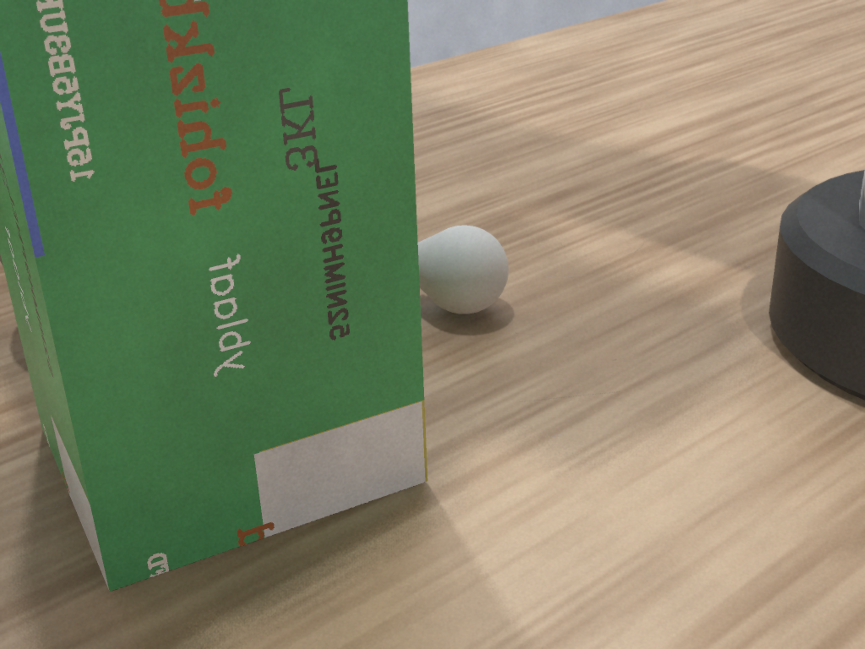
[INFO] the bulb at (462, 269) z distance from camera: 32.2 cm
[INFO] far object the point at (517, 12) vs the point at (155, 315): the point at (517, 12)
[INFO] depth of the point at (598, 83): 53.5 cm
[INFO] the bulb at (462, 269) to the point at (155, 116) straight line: 13.8 cm
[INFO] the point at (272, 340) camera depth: 22.9 cm
